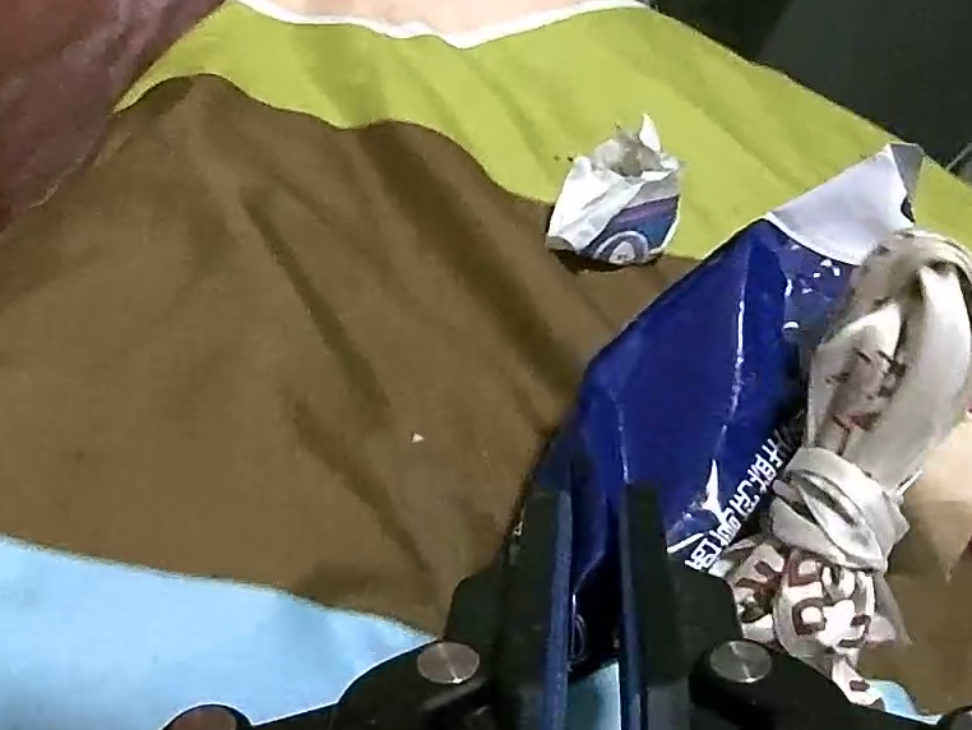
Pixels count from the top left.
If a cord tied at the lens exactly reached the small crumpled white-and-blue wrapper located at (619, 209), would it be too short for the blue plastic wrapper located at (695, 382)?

No

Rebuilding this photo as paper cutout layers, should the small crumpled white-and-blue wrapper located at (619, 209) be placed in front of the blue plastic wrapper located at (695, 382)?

No

